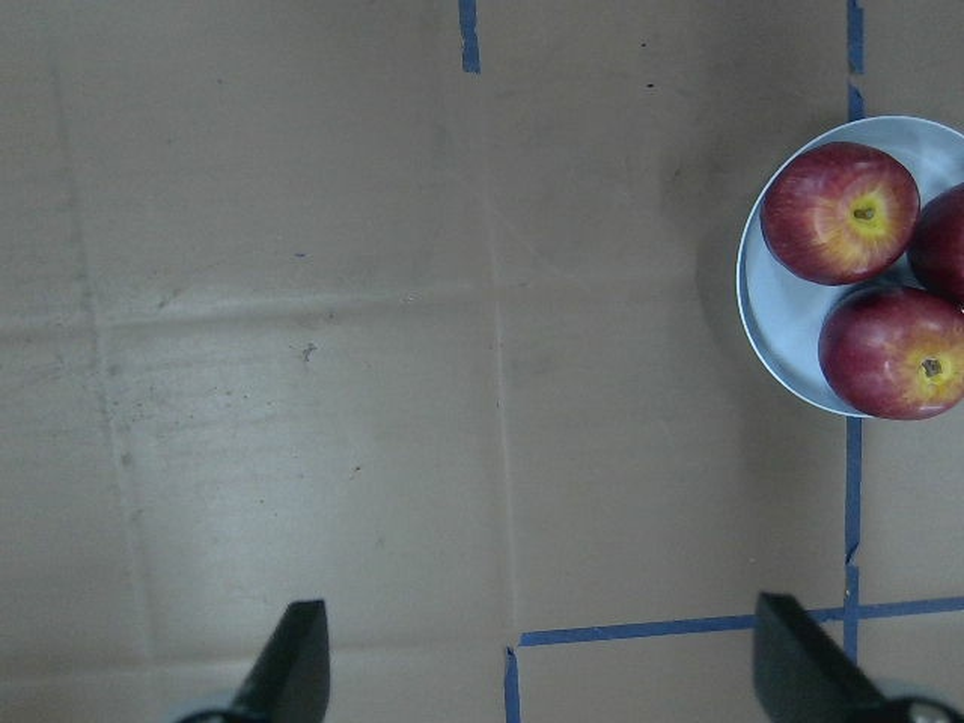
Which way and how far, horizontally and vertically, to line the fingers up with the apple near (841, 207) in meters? 0.177 right, then 0.121 up
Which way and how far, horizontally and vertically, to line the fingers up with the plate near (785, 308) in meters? 0.178 right, then 0.066 up
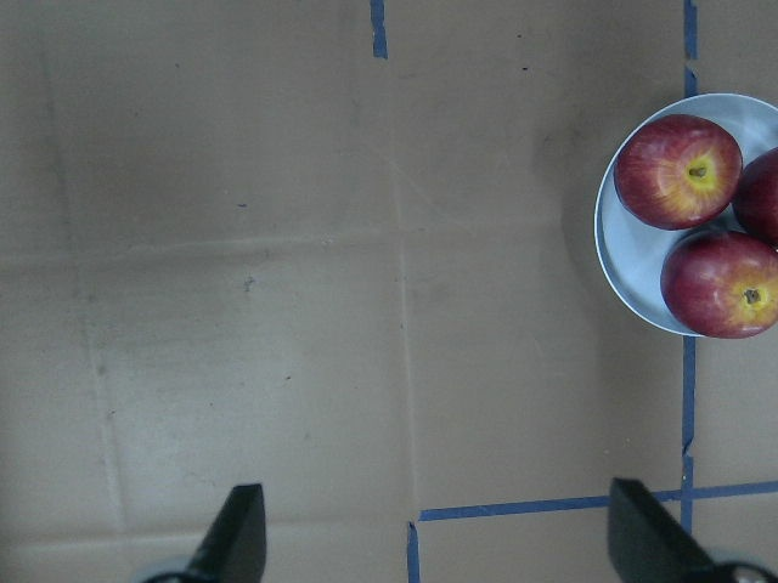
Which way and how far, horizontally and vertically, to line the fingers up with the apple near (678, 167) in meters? 0.177 right, then 0.121 up
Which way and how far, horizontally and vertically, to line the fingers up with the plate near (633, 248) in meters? 0.177 right, then 0.066 up
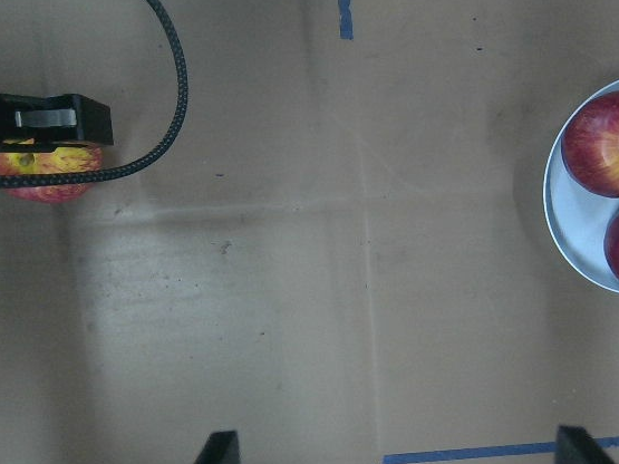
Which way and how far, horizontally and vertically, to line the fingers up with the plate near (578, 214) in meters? 0.177 right, then 0.066 up
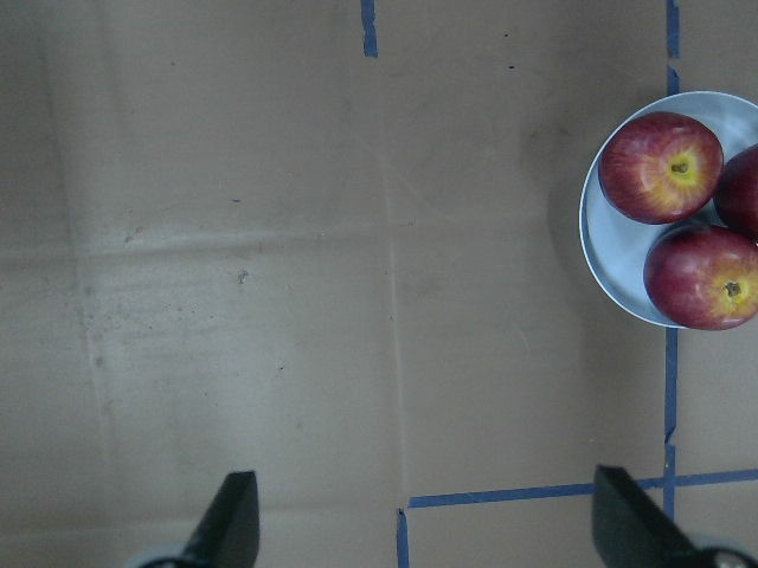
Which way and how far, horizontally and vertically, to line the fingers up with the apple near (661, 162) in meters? 0.177 right, then 0.121 up
